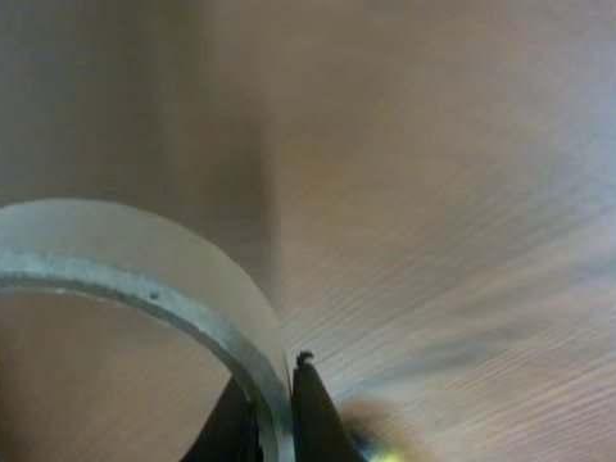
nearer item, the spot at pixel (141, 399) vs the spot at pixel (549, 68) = spot at pixel (549, 68)
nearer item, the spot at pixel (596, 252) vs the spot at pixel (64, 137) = spot at pixel (596, 252)
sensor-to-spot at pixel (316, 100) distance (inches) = 4.5
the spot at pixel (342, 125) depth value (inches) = 4.6
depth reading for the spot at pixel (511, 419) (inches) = 5.3
